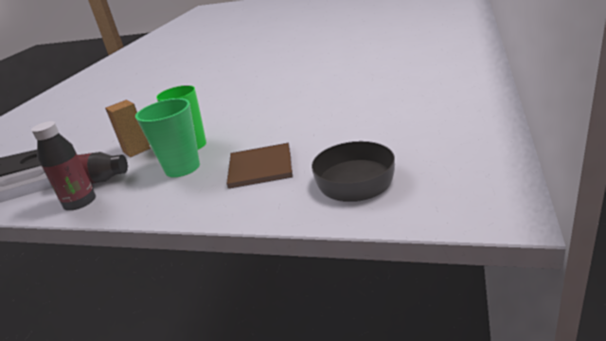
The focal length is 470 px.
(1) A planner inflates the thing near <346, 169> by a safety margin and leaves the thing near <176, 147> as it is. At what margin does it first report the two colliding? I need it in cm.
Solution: 19.3
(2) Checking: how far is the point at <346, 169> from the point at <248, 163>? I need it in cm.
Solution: 14.6
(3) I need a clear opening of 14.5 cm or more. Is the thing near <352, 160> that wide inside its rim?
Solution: No
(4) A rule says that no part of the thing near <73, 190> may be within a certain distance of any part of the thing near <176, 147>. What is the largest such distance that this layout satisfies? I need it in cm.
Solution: 9.3
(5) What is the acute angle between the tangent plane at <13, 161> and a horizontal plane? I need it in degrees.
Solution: 0
